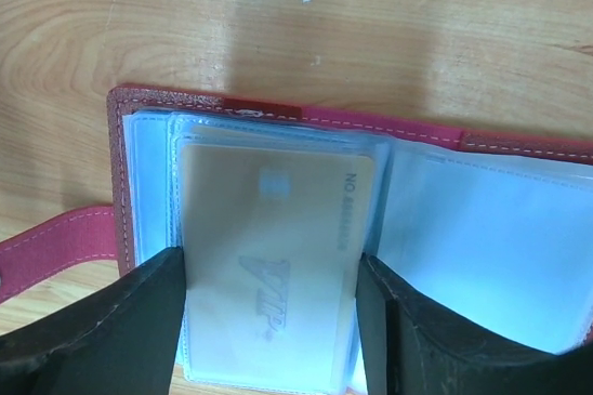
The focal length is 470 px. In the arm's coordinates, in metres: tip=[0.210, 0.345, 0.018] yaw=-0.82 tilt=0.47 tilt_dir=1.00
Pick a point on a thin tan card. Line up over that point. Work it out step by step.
Thin tan card: pixel (275, 202)
Going straight down, the gripper lands at: (270, 261)
Error right in the picture ≈ 0.003 m
Error up in the picture ≈ 0.023 m
Picture right, in the arm's axes = (cos(yaw), sin(yaw)) = (cos(-0.82), sin(-0.82)) = (0.682, -0.731)
Picture up, in the arm's axes = (-sin(yaw), cos(yaw)) = (0.731, 0.682)
Move = error right × picture right + error up × picture up = 0.003 × (0.682, -0.731) + 0.023 × (0.731, 0.682) = (0.019, 0.013) m
Goal = tip + move = (0.210, 0.345) + (0.019, 0.013) = (0.229, 0.358) m
Length of the move = √(0.019² + 0.013²) = 0.023 m
Already lined up (within 0.02 m)? 0.023 ≥ 0.02, so no
